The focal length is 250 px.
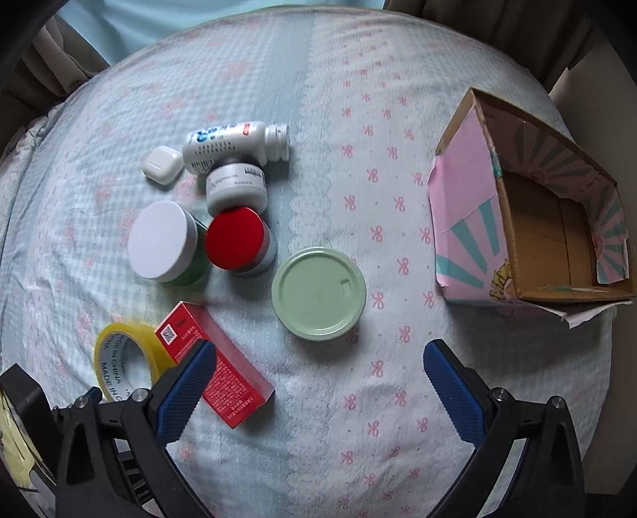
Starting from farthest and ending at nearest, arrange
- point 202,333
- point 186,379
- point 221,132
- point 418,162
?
1. point 418,162
2. point 221,132
3. point 202,333
4. point 186,379

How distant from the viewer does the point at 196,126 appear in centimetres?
24.3

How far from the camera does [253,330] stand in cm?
20.6

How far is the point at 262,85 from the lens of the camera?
251mm

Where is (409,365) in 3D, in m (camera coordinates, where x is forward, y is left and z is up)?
(0.197, -0.082, -0.083)

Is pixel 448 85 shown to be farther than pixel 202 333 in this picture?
Yes

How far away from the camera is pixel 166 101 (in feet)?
0.834

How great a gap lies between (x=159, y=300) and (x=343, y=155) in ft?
0.790

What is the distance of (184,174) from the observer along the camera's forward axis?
0.766 feet

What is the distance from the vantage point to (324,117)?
9.44 inches

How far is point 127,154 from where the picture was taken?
24.1 centimetres

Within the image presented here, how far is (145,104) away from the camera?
257mm

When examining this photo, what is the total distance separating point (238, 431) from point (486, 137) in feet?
1.043

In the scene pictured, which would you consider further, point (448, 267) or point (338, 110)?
point (338, 110)

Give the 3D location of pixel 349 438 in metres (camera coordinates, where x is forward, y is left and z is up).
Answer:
(0.184, -0.028, -0.150)

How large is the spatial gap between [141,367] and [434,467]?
0.326m

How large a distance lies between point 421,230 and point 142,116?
0.434m
